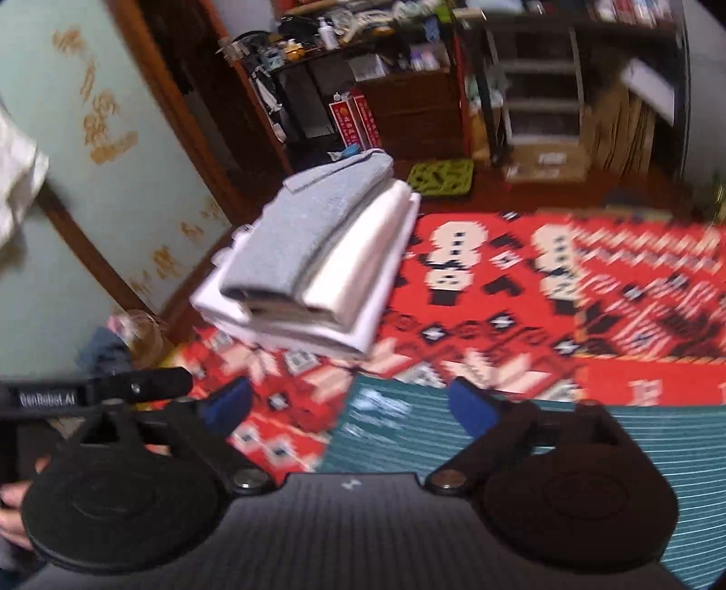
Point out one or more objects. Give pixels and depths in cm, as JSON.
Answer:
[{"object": "red rug", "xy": [545, 295], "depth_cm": 32.5}]

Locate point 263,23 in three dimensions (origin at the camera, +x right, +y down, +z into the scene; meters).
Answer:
(-0.634, -2.005, 1.780)

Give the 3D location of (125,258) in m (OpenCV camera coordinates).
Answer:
(-1.083, -0.194, 1.351)

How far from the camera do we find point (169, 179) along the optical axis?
1502mm

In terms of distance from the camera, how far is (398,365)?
33.3 centimetres

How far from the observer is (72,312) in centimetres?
112.2

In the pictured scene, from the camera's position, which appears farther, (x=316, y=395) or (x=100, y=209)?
(x=100, y=209)

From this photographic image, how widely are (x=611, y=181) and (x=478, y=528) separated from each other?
1.782 meters

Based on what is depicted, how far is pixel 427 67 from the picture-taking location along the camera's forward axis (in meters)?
1.421

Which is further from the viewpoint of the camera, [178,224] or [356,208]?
[178,224]

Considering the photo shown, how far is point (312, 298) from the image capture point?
1.070ft

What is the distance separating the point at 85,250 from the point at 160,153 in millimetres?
634

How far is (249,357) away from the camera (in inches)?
15.99

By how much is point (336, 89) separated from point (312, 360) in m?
2.228

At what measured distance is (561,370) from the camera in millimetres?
264

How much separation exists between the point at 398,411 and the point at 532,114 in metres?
1.902

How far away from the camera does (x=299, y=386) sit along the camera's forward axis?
0.354 meters
